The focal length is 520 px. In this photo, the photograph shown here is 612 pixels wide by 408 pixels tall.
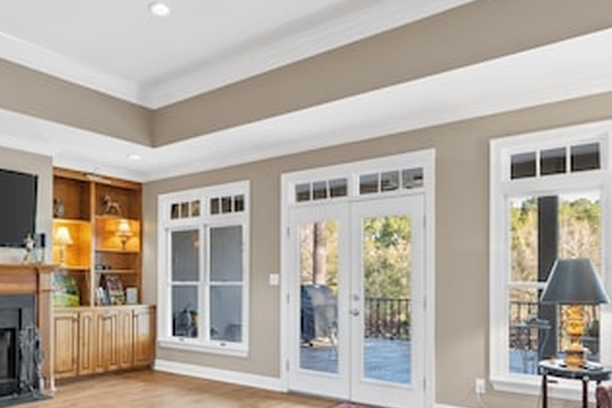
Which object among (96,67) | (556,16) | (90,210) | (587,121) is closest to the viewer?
(556,16)

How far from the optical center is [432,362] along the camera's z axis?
15.9 ft

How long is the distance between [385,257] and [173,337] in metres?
3.38

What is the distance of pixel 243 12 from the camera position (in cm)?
444

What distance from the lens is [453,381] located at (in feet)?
15.5

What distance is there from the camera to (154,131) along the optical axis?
6028 millimetres

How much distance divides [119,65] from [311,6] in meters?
2.13

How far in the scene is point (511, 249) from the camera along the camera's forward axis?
15.5 ft

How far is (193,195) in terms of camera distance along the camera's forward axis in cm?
690

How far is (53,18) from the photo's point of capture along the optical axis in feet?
14.2

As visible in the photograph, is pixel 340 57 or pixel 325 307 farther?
pixel 325 307

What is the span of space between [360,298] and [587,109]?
2545 millimetres

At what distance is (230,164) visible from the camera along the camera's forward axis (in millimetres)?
6554

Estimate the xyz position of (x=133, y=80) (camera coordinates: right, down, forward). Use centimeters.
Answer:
(-194, -133, 573)

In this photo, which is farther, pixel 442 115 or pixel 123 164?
pixel 123 164

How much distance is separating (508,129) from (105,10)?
11.5 feet

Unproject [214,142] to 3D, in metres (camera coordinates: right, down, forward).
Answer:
(-1.07, -0.66, 5.88)

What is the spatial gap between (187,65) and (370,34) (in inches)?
74.9

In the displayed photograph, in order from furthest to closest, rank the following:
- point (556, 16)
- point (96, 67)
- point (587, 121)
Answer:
point (96, 67) > point (587, 121) > point (556, 16)

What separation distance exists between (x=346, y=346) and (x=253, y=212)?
1977mm

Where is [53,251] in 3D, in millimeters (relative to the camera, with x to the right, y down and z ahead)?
(-3209, 607, 6188)

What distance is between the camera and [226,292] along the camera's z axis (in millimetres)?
6534
